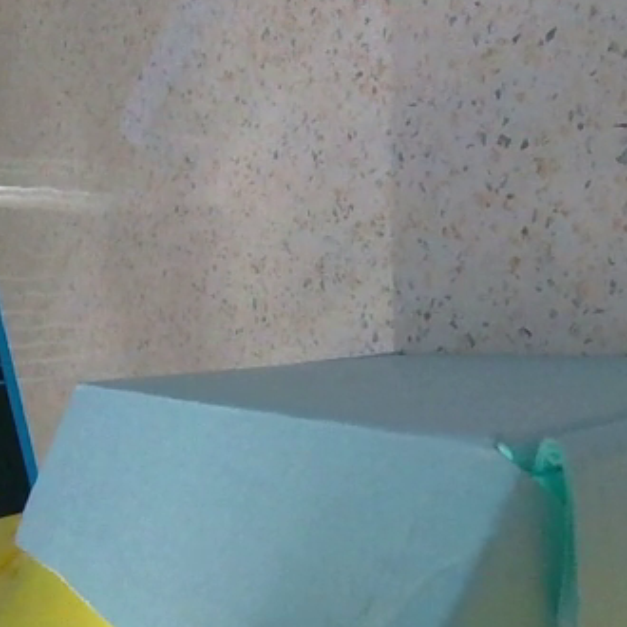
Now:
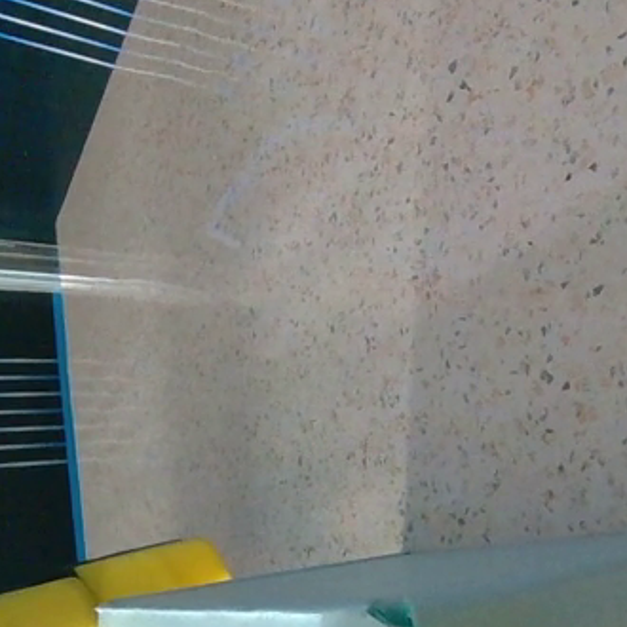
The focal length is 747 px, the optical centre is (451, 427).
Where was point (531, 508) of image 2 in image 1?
[498, 282]
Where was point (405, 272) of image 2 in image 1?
[349, 72]
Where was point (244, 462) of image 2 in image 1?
[195, 323]
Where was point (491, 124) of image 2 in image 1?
out of view
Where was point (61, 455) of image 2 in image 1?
out of view
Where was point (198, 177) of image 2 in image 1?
[113, 30]
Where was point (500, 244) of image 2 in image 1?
[448, 14]
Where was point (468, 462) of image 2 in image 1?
[431, 254]
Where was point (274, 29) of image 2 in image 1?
out of view
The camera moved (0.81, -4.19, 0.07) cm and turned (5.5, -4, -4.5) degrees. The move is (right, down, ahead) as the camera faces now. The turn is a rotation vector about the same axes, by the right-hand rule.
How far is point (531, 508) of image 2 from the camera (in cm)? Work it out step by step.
In image 1: (498, 282)
Lens distortion: small
With the camera's turn undone = (498, 282) rotated by (-5.5, 4, 4.5) degrees = (558, 361)
Disparity in y = 361 - 508 = -147 px
Pixels from centre = 361 - 427 = -66 px
Depth = (focal length * move down - pixels from centre * move ahead) / disparity = (747 * (-4.19) - (-66) * 0.07) / (-147) = (-3129.93 - (-4.62)) / (-147) = -3125.31 / (-147) = 21.3 cm
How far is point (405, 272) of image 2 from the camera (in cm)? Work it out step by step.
In image 1: (349, 72)
Lens distortion: small
With the camera's turn undone = (349, 72) rotated by (-5.5, 4, 4.5) degrees = (429, 153)
Disparity in y = 153 - 272 = -119 px
Pixels from centre = 153 - 427 = -274 px
Depth = (focal length * move down - pixels from centre * move ahead) / disparity = (747 * (-4.19) - (-274) * 0.07) / (-119) = (-3129.93 - (-19.18)) / (-119) = -3110.75 / (-119) = 26.1 cm
